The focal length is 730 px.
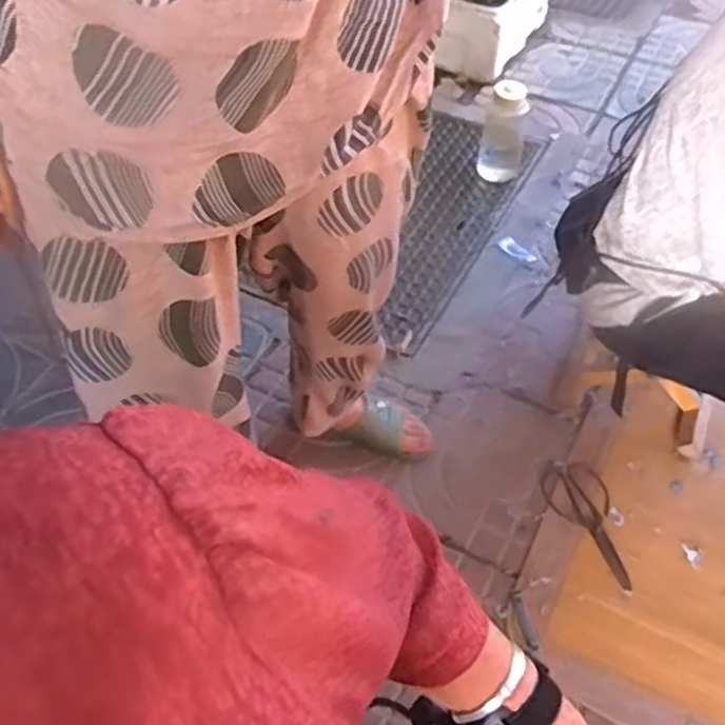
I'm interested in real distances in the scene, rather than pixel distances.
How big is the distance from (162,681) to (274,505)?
61 millimetres

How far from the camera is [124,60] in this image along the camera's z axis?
445 mm

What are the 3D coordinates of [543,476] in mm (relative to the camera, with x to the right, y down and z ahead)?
(280, 177, 1128)

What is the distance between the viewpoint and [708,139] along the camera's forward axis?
0.784 m

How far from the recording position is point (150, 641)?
0.177 m

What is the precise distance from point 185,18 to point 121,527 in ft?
1.154

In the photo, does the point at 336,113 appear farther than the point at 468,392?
No

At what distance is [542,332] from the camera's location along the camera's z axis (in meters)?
1.307

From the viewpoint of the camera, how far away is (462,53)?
181.0 centimetres

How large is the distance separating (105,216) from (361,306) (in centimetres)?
32.2

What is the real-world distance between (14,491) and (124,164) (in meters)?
0.365

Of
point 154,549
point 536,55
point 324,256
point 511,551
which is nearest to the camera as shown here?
point 154,549

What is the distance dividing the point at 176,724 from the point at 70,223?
0.407 meters

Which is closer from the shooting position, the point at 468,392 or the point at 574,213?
the point at 574,213

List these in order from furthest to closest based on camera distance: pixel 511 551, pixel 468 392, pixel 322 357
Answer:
1. pixel 468 392
2. pixel 511 551
3. pixel 322 357

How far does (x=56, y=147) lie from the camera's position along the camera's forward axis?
0.476m

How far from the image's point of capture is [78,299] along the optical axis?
0.572 metres

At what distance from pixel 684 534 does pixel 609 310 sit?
361 mm

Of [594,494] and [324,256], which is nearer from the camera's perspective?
[324,256]

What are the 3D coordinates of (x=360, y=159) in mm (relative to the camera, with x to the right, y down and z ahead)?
(-1, -169, 607)

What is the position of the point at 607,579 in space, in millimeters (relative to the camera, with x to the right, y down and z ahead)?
(346, 306, 1028)

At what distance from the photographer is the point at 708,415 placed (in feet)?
3.926

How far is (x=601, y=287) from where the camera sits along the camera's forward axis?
1023mm
